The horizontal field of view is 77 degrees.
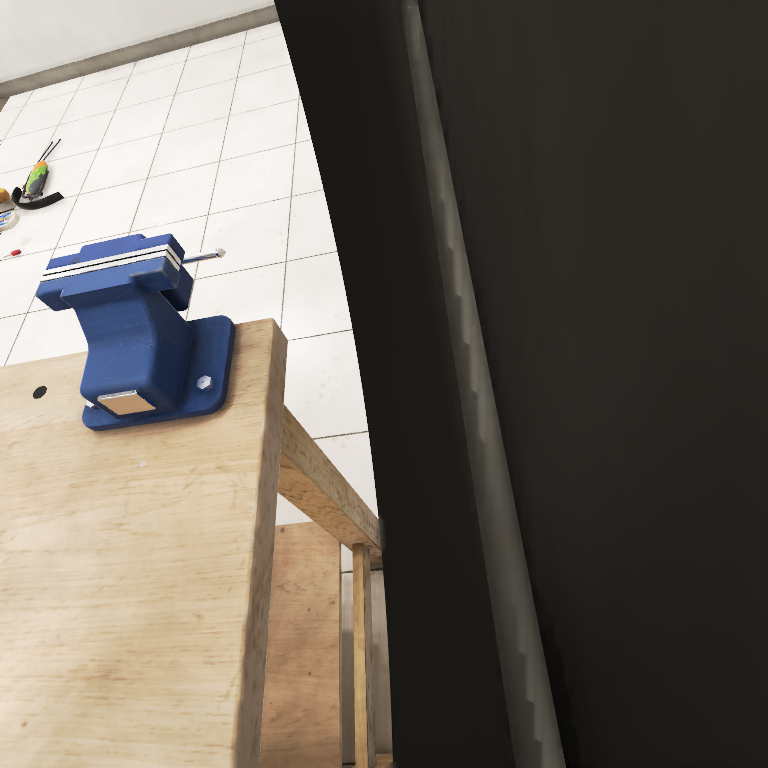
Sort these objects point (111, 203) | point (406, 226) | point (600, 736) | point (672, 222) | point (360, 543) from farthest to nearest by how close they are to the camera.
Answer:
point (111, 203)
point (360, 543)
point (600, 736)
point (672, 222)
point (406, 226)

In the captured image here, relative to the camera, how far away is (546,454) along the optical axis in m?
0.620

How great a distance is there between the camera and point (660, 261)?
0.215m

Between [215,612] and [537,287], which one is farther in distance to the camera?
[537,287]

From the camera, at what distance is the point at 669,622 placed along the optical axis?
0.894 ft

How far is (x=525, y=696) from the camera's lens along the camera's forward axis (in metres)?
1.056

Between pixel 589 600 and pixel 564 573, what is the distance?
0.453 ft

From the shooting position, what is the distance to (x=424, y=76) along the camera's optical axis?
7.900 ft

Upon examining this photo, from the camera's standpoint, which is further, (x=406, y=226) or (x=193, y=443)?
(x=193, y=443)

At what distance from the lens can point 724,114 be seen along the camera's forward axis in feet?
0.507

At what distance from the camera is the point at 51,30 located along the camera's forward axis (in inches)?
121.58

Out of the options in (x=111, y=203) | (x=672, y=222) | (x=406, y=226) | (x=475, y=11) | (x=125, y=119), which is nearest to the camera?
(x=406, y=226)

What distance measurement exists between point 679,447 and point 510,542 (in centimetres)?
107.9

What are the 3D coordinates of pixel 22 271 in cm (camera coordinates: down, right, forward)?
(-53.3, -171.2, 228.2)

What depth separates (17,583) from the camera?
465 mm

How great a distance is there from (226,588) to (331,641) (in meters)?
0.642

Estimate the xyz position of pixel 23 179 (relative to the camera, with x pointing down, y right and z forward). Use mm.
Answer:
(-1164, -2052, 2743)

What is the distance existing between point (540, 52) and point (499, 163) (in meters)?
0.288

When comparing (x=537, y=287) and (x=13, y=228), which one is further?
(x=13, y=228)

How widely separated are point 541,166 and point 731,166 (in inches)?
11.06

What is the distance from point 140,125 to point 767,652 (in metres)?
3.415

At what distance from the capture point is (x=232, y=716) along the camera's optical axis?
37.0cm

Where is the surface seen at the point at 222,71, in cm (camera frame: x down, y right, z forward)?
(-188.5, -97.4, 290.7)
